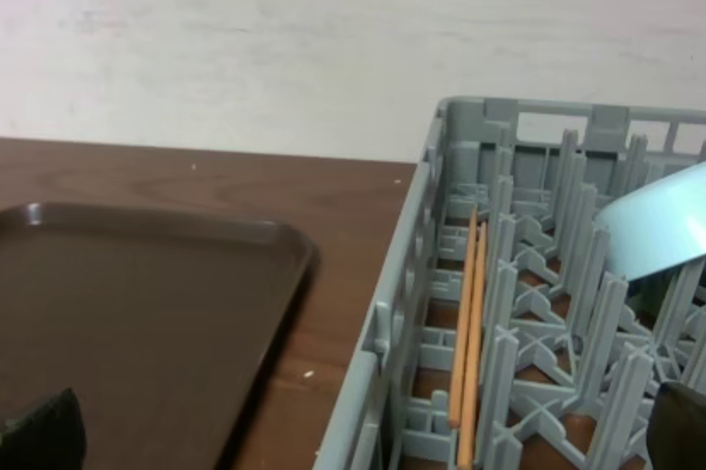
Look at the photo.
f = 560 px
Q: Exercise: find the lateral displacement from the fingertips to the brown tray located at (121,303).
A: The lateral shift required before the jaws line up with the brown tray located at (121,303) is 179 mm to the left.
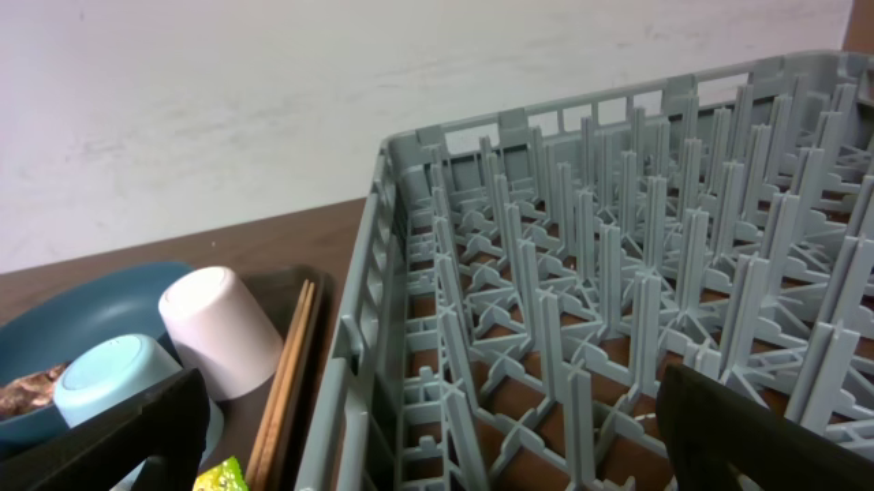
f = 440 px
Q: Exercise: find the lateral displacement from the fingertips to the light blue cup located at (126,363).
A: The lateral shift required before the jaws line up with the light blue cup located at (126,363) is 181 mm to the left.
